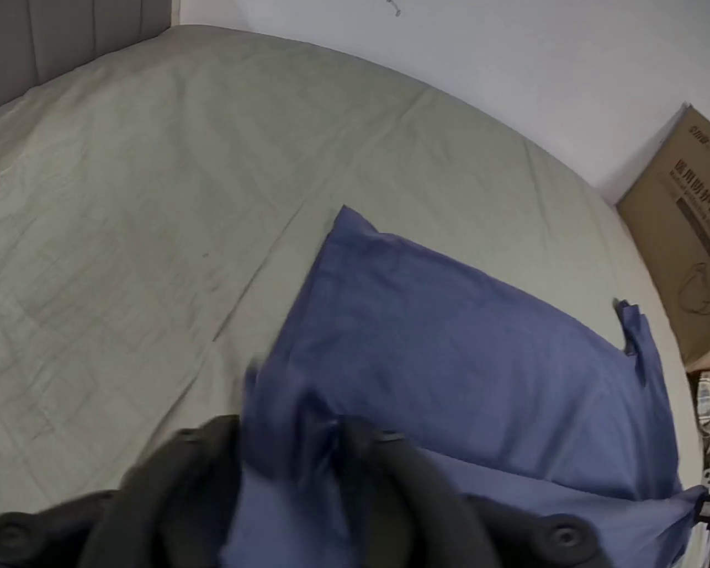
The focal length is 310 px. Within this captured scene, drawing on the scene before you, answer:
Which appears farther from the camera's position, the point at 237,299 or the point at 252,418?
the point at 237,299

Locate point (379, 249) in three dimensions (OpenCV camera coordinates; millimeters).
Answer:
(20, -28, 254)

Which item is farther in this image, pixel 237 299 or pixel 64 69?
pixel 64 69

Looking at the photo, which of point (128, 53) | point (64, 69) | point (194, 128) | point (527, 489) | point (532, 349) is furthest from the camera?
point (128, 53)

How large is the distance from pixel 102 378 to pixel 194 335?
0.061 meters

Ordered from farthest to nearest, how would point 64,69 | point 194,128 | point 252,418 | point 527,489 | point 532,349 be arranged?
point 64,69, point 194,128, point 532,349, point 527,489, point 252,418

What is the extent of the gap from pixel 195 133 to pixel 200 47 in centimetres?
40.2

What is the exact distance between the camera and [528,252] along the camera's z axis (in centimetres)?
35.6

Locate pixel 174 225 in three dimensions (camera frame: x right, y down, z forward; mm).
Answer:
(-132, -44, 203)

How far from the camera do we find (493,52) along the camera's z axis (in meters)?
0.615

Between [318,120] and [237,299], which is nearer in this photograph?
[237,299]

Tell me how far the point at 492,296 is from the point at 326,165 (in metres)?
0.204

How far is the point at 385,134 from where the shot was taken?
39.9cm

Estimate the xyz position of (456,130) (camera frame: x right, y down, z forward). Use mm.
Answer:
(199, -278, 524)

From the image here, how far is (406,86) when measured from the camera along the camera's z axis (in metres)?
0.611

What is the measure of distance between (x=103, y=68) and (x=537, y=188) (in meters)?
0.808

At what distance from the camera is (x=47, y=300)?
0.133m

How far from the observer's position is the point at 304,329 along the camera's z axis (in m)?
0.192

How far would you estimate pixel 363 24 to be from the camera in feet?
2.025

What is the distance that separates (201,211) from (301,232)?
0.082m

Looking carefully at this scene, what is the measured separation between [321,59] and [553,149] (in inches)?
27.61

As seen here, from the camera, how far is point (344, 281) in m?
0.224

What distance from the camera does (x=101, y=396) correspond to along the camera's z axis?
0.123 meters
